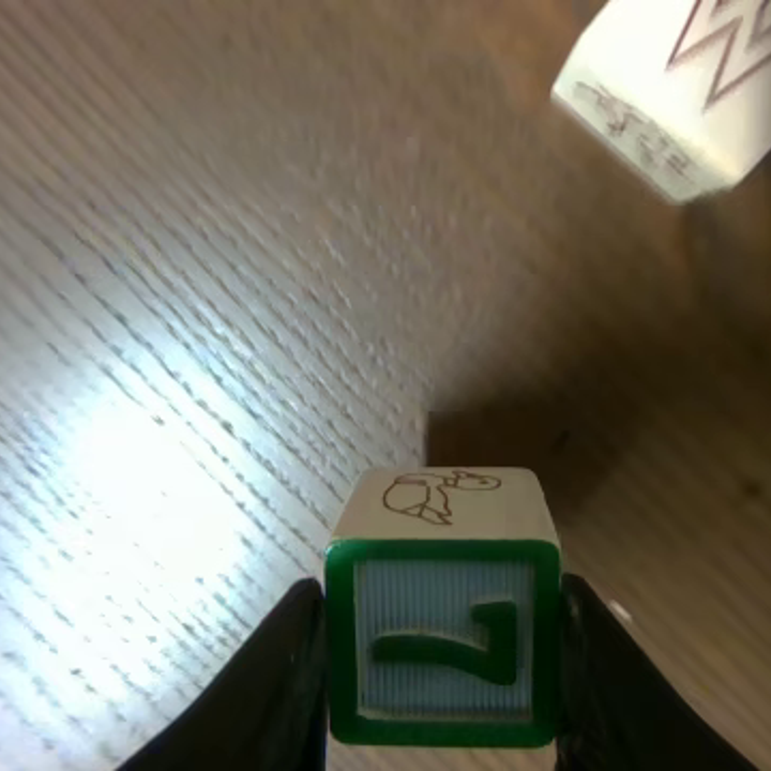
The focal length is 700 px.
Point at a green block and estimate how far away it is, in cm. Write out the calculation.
Pixel: (442, 557)
Endpoints: (328, 608), (557, 608)
Apparent size = 557 - 328 = 229 px
Actual size ≈ 2.8 cm
Depth = focal length × actual size / apparent size = 700 × 2.8 / 229 = 8.6 cm
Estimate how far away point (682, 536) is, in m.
0.139
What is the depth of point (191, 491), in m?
0.142
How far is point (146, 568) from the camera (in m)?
0.145
